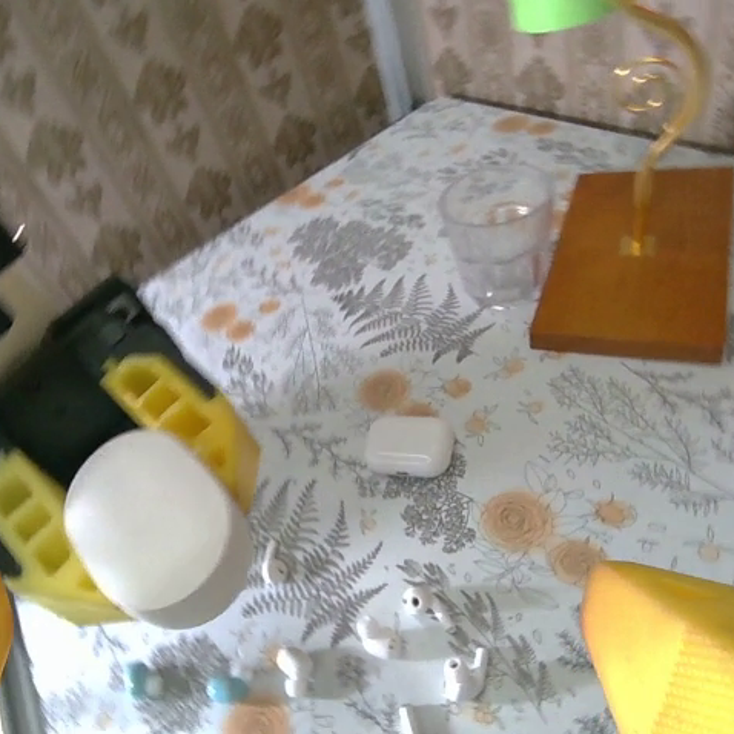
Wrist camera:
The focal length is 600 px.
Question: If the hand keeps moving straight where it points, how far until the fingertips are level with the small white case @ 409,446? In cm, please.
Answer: Approx. 27.5 centimetres.

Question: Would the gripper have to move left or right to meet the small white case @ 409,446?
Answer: Should be right.

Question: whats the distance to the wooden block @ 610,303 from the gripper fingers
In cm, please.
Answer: The wooden block @ 610,303 is 42.2 centimetres away.

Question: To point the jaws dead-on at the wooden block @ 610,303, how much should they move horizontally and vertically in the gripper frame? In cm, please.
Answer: Shift 23.7 centimetres to the right and 6.9 centimetres down.

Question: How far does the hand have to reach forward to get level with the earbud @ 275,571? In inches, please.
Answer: The earbud @ 275,571: 8.9 inches.

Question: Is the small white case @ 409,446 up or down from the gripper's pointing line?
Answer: Move down.

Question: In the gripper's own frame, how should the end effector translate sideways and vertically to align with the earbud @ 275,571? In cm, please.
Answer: The alignment correction needed for the earbud @ 275,571 in the end effector's frame is 0.8 centimetres to the left and 21.2 centimetres down.

